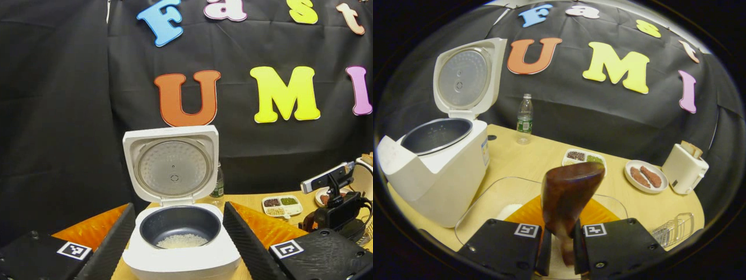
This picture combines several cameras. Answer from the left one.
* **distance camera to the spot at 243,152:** 80.9 cm
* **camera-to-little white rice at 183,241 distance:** 42.4 cm
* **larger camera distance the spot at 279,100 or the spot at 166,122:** the spot at 166,122
